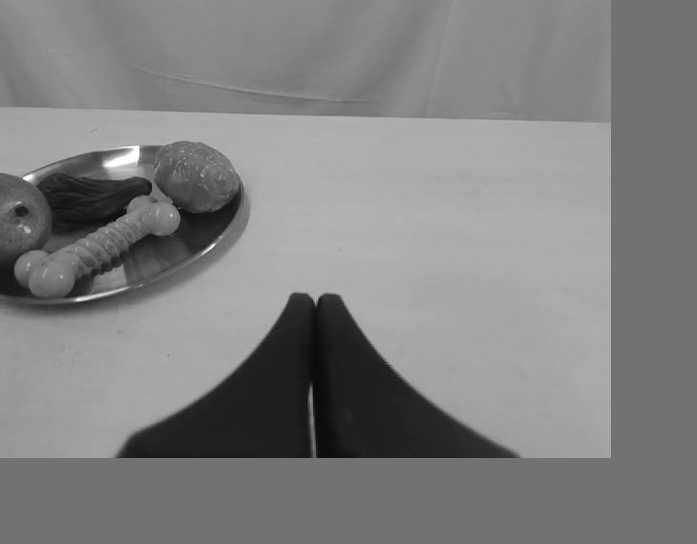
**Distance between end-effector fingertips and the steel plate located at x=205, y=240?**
Roughly 33.1 centimeters

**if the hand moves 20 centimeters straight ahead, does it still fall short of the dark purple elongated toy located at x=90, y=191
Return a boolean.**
True

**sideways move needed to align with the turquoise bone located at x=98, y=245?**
Left: 17.6 centimeters

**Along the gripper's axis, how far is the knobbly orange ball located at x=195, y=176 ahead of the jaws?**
Roughly 34.6 centimeters

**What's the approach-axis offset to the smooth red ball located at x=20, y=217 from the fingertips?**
Roughly 27.4 centimeters

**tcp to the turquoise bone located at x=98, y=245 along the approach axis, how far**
Roughly 27.2 centimeters

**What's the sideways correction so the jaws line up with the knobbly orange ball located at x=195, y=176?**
Left: 10.5 centimeters

